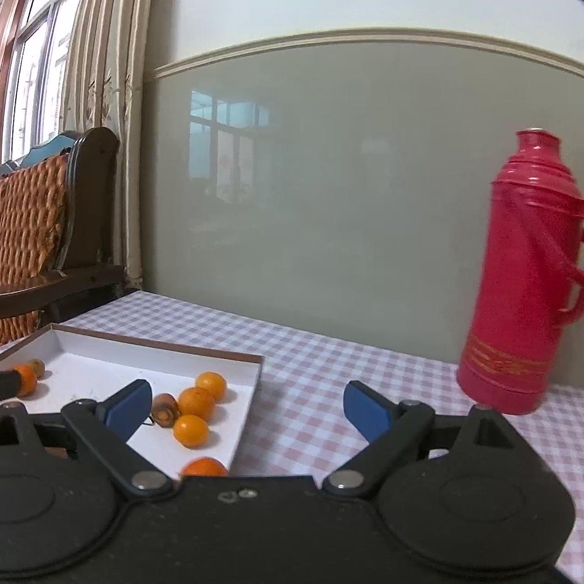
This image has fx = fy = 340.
If the orange fruit at (190, 431) were mistakenly moved to exactly where the red flask is, would it shift to the right or left? right
If a printer prints this photo starting from its top edge, which of the orange fruit at (190, 431) or the red flask gets printed first? the red flask
Pick the item nearer the photo's left edge: the red flask or the orange fruit at (190, 431)? the orange fruit
